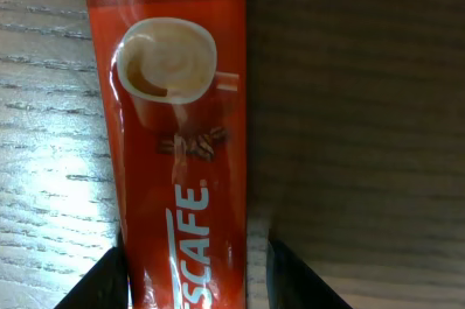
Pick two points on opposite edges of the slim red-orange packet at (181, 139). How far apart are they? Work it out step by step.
Physical size: about 2.7 cm
Opposite edges: (110, 140), (244, 139)
Size in pixels = sqrt((244 - 110)^2 + (140 - 139)^2) = 134 px
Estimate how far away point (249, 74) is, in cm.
8.0
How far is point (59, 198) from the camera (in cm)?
9.2
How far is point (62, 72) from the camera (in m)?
0.08
